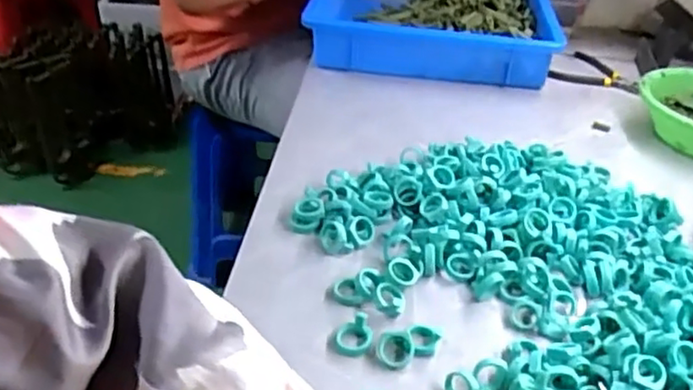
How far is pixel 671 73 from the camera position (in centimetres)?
87.7

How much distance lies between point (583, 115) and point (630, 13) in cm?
30.2

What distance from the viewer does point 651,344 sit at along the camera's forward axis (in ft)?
1.562

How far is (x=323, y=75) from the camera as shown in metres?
0.973

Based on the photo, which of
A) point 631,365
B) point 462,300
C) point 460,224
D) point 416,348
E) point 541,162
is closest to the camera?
point 631,365

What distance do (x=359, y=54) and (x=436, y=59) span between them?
118 millimetres

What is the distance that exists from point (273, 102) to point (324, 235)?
684 mm

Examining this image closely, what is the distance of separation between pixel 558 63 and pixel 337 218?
21.55 inches

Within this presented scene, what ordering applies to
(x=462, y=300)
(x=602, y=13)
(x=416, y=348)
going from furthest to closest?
1. (x=602, y=13)
2. (x=462, y=300)
3. (x=416, y=348)

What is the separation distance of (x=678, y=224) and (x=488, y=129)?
0.917ft

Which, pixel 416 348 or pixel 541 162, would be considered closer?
pixel 416 348

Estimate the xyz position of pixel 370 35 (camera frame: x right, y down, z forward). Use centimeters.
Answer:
(3.7, -22.7, 94.6)

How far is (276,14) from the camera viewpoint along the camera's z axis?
49.10 inches

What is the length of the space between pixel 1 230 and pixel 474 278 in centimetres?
40.3

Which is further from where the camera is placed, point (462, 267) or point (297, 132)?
point (297, 132)

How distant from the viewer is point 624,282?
580mm

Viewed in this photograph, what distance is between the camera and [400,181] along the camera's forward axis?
670 mm

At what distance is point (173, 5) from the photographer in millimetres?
1295

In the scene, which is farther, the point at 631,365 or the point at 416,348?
the point at 416,348

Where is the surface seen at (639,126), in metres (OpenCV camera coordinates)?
(0.419, -0.099, 0.894)

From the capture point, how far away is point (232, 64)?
1299 millimetres

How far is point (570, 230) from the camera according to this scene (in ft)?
1.999

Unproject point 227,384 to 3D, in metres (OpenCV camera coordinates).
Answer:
(-0.050, 0.081, 0.286)
